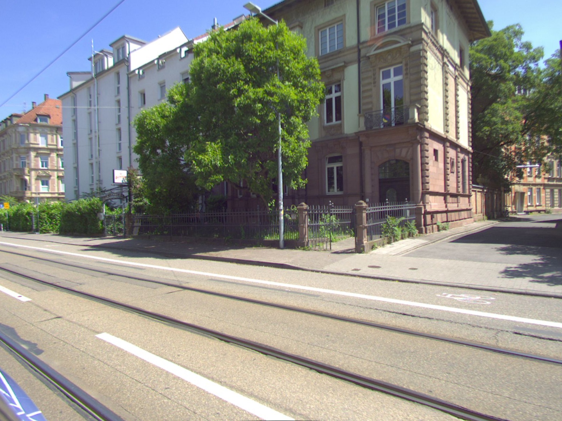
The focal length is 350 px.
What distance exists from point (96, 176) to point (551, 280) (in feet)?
131

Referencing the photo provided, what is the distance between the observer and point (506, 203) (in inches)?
1380

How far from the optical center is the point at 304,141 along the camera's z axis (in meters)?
14.1

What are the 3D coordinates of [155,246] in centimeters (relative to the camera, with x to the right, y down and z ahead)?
(-563, 158, 1578)

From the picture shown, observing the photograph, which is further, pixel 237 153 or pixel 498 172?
pixel 498 172

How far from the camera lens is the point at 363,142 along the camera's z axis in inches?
690

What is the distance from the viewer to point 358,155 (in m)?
18.1

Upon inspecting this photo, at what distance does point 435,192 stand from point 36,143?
61.3m

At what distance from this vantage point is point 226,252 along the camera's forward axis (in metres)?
12.7

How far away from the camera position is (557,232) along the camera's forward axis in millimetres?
14721

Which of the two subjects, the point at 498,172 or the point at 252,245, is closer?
the point at 252,245

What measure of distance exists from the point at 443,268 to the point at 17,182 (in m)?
66.0

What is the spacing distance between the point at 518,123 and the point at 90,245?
3157 cm

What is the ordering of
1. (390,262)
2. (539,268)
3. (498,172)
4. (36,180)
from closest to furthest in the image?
(539,268) < (390,262) < (498,172) < (36,180)

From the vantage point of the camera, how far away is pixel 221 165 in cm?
1282

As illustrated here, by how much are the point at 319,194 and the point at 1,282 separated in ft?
48.5

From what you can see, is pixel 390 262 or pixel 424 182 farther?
pixel 424 182

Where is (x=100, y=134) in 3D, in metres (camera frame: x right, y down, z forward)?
(-18.65, -7.60, 36.34)

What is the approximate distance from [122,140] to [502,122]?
109 feet

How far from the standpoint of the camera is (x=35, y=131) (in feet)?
184

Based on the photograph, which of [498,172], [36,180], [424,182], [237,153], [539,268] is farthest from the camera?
[36,180]

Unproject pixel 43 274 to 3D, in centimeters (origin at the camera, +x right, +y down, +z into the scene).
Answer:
(-596, 156, 885)

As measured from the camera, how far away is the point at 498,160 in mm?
33087
